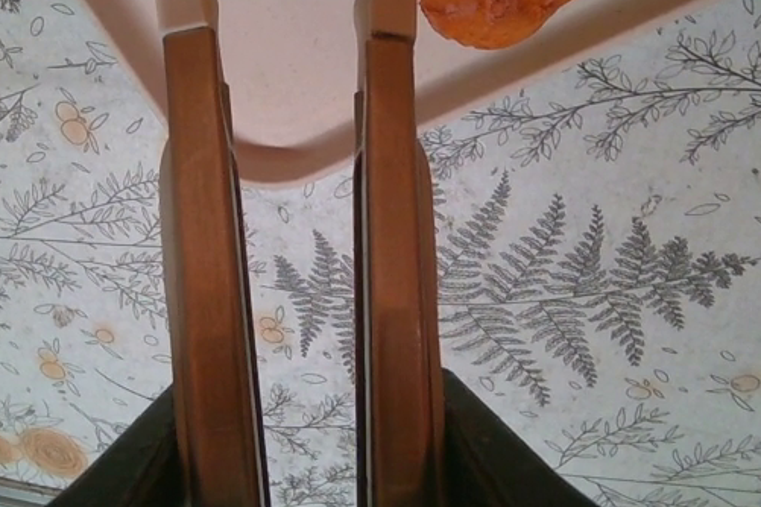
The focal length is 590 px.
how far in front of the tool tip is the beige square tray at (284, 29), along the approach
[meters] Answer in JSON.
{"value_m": 0.108}
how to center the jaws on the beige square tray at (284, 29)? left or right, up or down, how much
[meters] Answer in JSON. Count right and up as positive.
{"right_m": -0.007, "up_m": 0.038}
